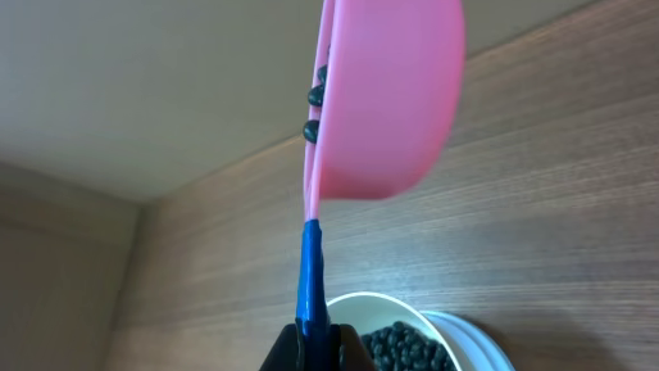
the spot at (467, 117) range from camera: 40.9 cm
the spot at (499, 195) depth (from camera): 35.9 cm
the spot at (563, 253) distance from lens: 31.0 cm
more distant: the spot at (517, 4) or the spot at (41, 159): The spot at (41, 159)
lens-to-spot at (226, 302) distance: 59.4 cm
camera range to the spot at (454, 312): 35.4 cm
